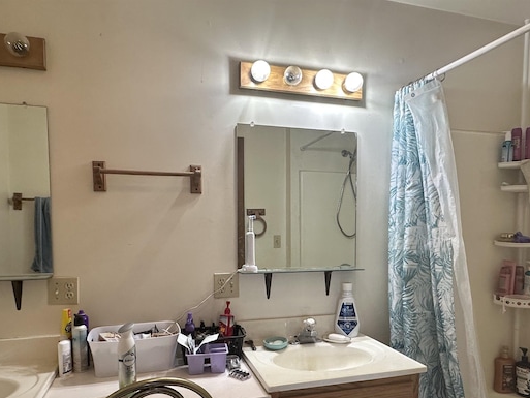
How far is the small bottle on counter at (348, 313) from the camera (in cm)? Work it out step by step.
Opposite edges: (347, 282), (347, 336)
True span: about 27.4 cm
Span in the image = 336 - 282 = 54 px
Focal length: about 380 px
Distance from the camera = focal length * true span / span in the image = 380 * 27.4 / 54 = 192.8 cm
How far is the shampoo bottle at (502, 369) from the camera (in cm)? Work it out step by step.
Opposite edges: (505, 346), (503, 393)
True span: about 27.9 cm
Span in the image = sqrt((505 - 503)^2 + (393 - 346)^2) = 47 px
Distance from the camera = focal length * true span / span in the image = 380 * 27.9 / 47 = 225.6 cm
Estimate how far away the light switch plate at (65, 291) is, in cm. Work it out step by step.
Opposite edges: (47, 291), (79, 291)
True span: about 13.7 cm
Span in the image = 79 - 47 = 32 px
Distance from the camera = focal length * true span / span in the image = 380 * 13.7 / 32 = 162.7 cm
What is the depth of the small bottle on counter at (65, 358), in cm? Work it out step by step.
Opposite edges: (63, 339), (65, 375)
True span: about 14.0 cm
Span in the image = sqrt((65 - 63)^2 + (375 - 339)^2) = 36 px
Distance from the camera = focal length * true span / span in the image = 380 * 14.0 / 36 = 147.8 cm
